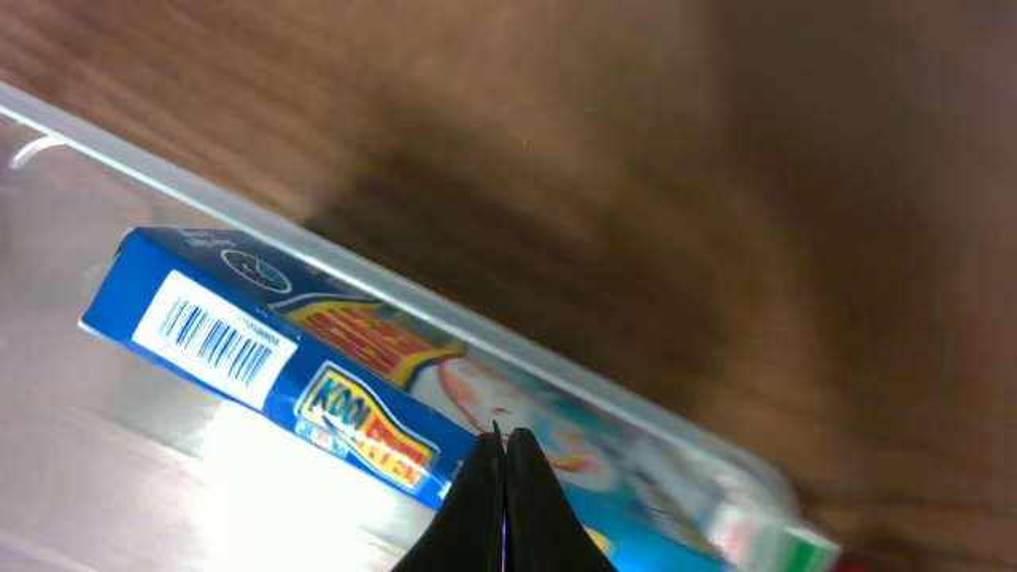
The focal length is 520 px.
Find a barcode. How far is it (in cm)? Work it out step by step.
Pixel: (196, 328)
Edges: (152, 303), (275, 376)
Size in the image = √((275 − 152)² + (376 − 303)²) = 143 px
Physical size ≈ 3.4 cm
Depth = focal length × physical size ÷ size in the image = 520 × 3.4 ÷ 143 = 12.4 cm
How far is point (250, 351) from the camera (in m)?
0.125
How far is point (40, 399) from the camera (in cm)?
21.9
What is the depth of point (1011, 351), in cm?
25.0
